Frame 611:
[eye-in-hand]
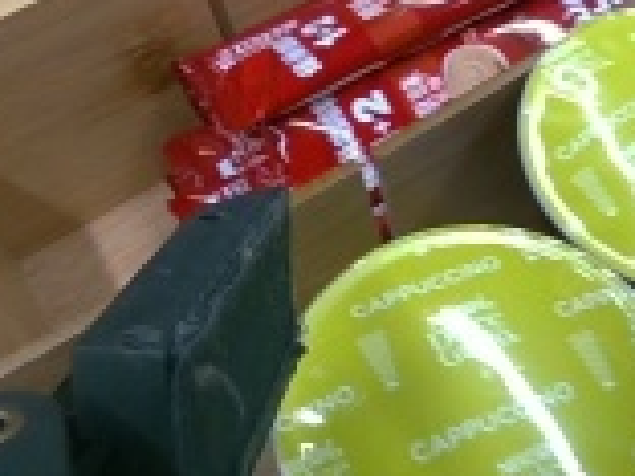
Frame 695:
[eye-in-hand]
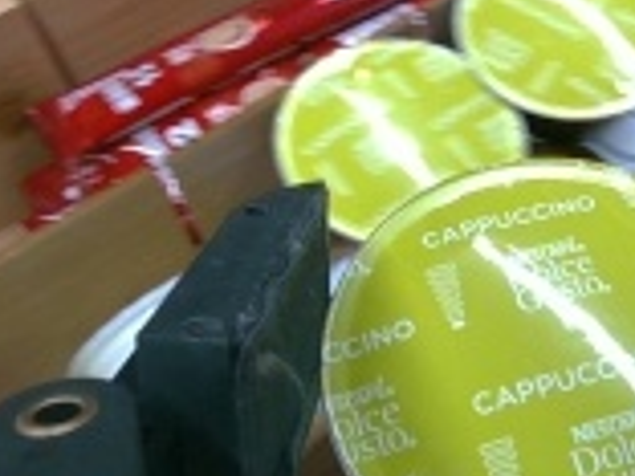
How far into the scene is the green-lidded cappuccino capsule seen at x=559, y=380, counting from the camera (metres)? 0.077
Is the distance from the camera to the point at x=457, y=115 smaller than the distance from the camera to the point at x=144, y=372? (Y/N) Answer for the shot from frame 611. N.
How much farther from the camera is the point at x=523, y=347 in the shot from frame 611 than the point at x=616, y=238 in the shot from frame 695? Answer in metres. 0.031
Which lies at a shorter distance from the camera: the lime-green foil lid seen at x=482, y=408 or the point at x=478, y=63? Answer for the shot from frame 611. lime-green foil lid seen at x=482, y=408
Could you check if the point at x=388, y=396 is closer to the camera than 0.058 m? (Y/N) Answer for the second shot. N.
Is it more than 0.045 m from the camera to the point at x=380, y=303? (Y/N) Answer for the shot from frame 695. Y.
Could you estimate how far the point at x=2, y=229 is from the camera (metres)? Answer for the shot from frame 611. 0.217
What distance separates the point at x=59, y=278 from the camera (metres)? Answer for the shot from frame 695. 0.197
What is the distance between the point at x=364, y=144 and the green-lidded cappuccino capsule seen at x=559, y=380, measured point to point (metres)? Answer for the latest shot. 0.115
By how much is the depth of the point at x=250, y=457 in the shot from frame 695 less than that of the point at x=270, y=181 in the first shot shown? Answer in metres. 0.106
